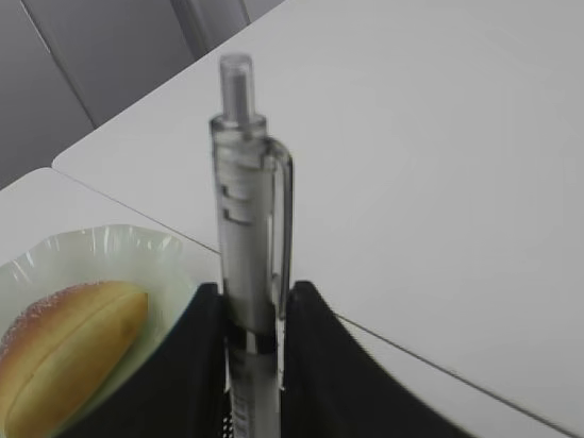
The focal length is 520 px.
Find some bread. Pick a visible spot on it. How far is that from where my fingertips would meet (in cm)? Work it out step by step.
Where the fingertips would meet: at (252, 297), depth ~ 12.1 cm
Bread: at (63, 352), depth ~ 32.1 cm
Ahead = object depth - fingertip depth = 32.1 - 12.1 = 20.0 cm
Right of the fingertips ~ -11.7 cm
Down from the fingertips ~ 7.5 cm
Straight-line distance = sqrt(ahead**2 + right**2 + down**2) = sqrt(20.0**2 + (-11.7)**2 + 7.5**2) = 24.4 cm
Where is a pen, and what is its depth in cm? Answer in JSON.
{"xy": [247, 262], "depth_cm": 10.2}
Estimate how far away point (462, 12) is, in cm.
65.5
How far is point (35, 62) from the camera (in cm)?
106.8
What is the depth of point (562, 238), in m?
0.332
